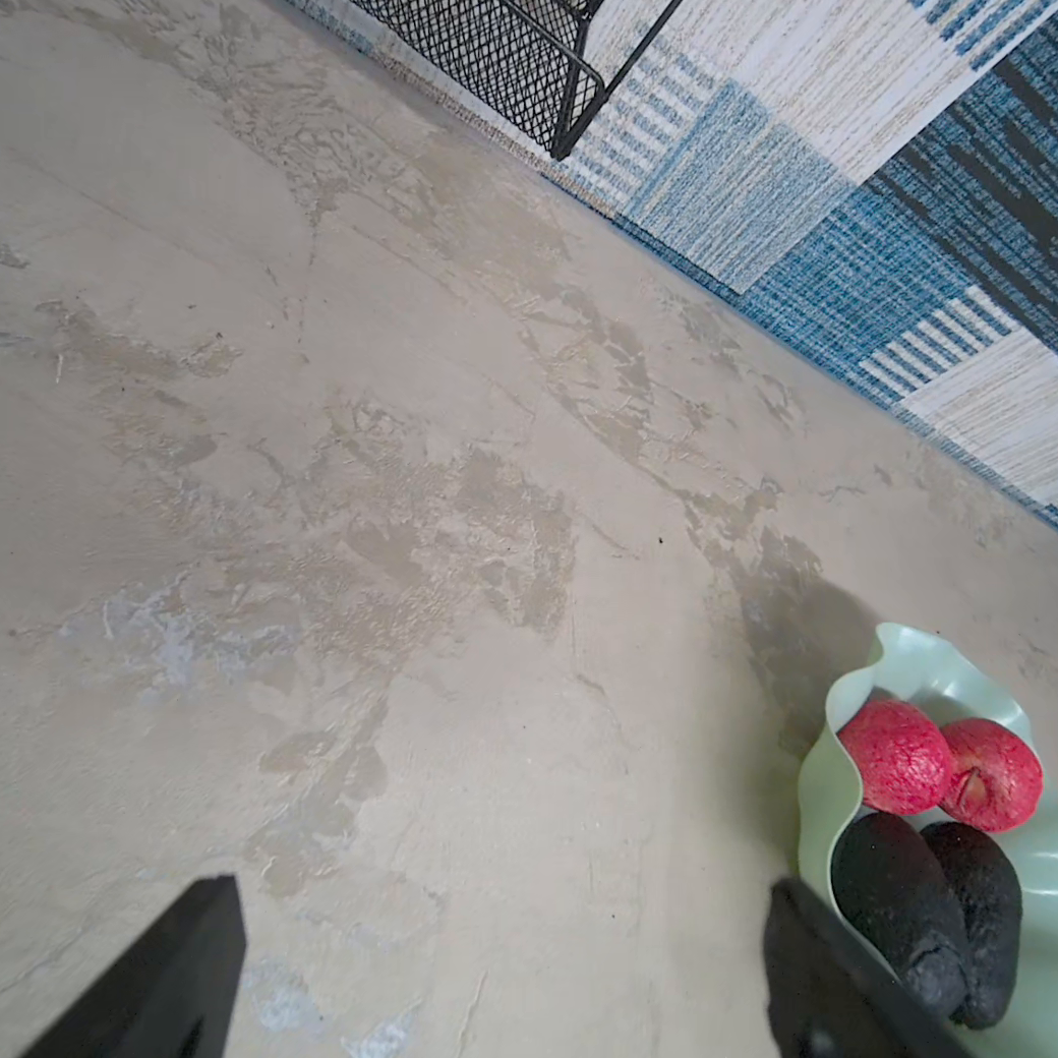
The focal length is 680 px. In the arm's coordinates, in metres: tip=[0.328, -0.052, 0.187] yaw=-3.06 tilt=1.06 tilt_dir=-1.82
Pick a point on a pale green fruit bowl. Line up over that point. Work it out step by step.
Pale green fruit bowl: pixel (1048, 1051)
Where the gripper would land: (225, 935)
Offset right in the picture ≈ 0.399 m
Offset up in the picture ≈ -0.053 m
Picture right, in the arm's axes = (cos(yaw), sin(yaw)) = (cos(-3.06), sin(-3.06)) = (-0.997, -0.082)
Picture up, in the arm's axes = (-sin(yaw), cos(yaw)) = (0.082, -0.997)
Move = offset right × picture right + offset up × picture up = 0.399 × (-0.997, -0.082) + (-0.053) × (0.082, -0.997) = (-0.402, 0.020) m
New position = tip + move = (0.328, -0.052) + (-0.402, 0.020) = (-0.074, -0.032) m
Distance to move = √((-0.402)² + 0.020²) = 0.402 m
Lined up already (within 0.02 m)? 0.402 ≥ 0.02, so no
